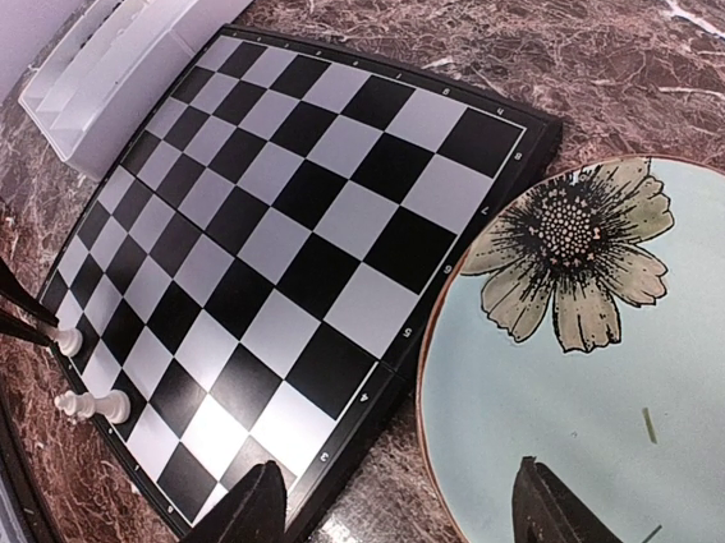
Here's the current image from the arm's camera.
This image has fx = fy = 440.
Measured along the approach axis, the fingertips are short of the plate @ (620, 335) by 2.9 inches.
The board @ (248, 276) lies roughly 5.8 inches from the fingertips.
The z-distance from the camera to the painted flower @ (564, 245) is 7.1 inches.
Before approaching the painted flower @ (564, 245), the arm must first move 2.8 inches right and 0.7 inches up.
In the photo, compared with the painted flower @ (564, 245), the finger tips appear lower.
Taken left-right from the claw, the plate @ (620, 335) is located 3.6 inches right.
